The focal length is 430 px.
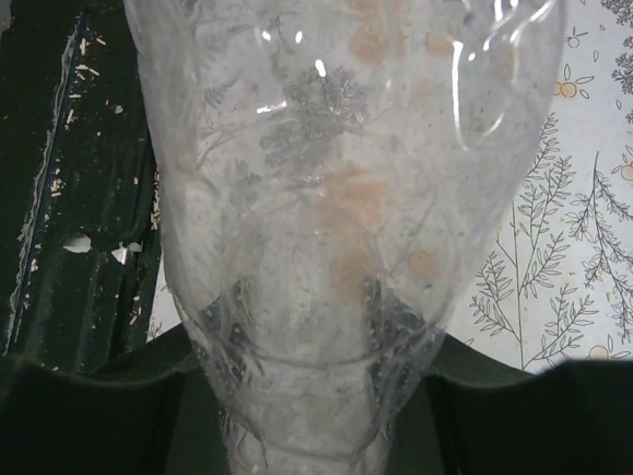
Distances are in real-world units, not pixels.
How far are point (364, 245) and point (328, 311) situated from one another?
3.9cm

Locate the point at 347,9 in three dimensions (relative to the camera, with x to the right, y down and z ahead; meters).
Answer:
(0.018, -0.132, 0.246)

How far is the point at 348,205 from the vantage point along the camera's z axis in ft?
0.76

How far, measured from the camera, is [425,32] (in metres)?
0.24

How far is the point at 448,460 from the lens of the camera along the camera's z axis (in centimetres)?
6.5

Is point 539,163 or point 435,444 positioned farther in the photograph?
point 539,163

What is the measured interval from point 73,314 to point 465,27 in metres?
0.28

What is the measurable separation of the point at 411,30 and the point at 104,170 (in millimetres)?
207

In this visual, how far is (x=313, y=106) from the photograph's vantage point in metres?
0.24

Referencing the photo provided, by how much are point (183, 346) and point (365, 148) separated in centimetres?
17.3

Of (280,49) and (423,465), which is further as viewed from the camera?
(280,49)

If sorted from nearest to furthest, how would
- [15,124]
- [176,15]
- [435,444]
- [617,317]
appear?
[435,444] → [617,317] → [176,15] → [15,124]

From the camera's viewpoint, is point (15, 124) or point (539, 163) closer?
point (539, 163)

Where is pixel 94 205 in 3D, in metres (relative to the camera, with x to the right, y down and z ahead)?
(-0.140, -0.020, 0.269)

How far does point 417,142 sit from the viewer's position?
233 mm

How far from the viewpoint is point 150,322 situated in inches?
9.71

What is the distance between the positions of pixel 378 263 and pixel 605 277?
12.2cm

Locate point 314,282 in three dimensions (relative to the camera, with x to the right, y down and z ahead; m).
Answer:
(-0.001, 0.024, 0.226)

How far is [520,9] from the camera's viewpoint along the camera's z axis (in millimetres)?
243

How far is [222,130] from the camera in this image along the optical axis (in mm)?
240

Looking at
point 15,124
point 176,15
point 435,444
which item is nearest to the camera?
point 435,444

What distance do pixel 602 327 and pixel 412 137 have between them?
0.464 feet

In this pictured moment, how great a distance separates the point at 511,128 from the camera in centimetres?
23.7
